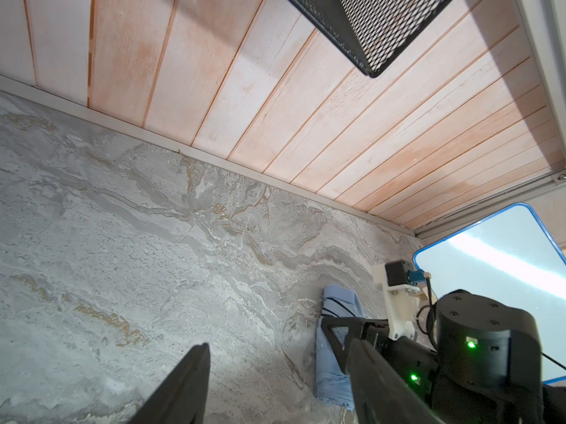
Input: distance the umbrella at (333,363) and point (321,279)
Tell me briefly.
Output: roughly 0.130 m
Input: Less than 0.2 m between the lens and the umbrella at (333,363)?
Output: No
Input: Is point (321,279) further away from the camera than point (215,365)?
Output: Yes
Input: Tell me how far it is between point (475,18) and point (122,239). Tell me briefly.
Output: roughly 0.472 m
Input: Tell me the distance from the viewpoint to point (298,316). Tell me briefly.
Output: Maybe 0.357 m.
